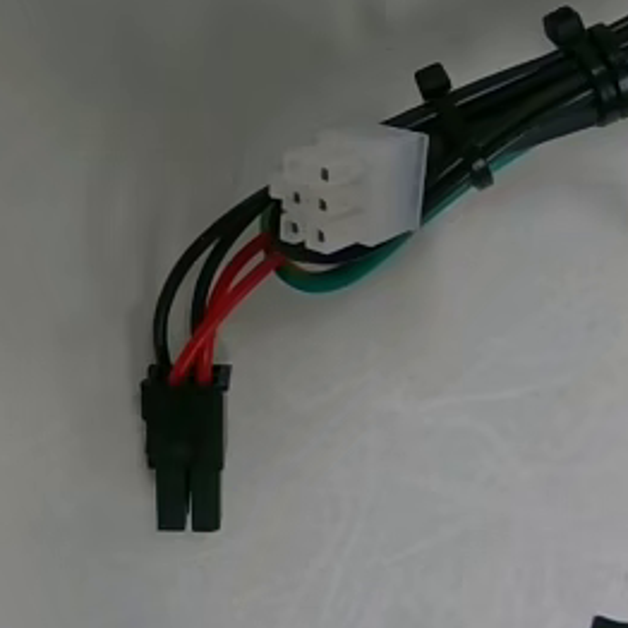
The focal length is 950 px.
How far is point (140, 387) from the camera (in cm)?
16.3
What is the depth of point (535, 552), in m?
0.160
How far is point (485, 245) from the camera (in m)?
0.159
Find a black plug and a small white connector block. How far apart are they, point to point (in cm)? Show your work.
Black plug: pixel (183, 437), depth ≈ 15.3 cm
Small white connector block: pixel (367, 188), depth ≈ 12.3 cm
Difference in the image plane ≈ 4.7 cm
Depth difference = 15.3 - 12.3 = 3.0 cm
Straight-line distance = √(difference in the image plane² + depth difference²) = √(4.7² + 3.0²) = 5.6 cm
